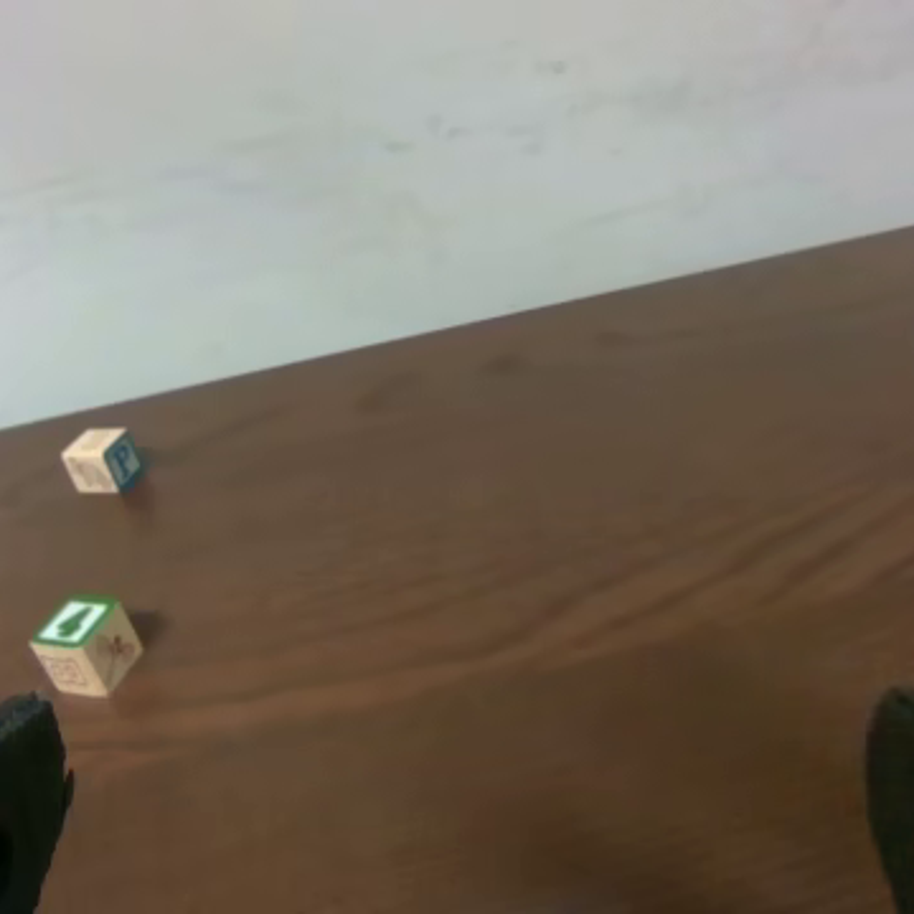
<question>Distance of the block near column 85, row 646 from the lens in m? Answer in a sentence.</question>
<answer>The image puts the block near column 85, row 646 at a depth of 0.34 metres.</answer>
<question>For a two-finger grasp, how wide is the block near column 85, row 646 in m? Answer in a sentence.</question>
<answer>In reality, the block near column 85, row 646 is 0.04 metres wide.</answer>
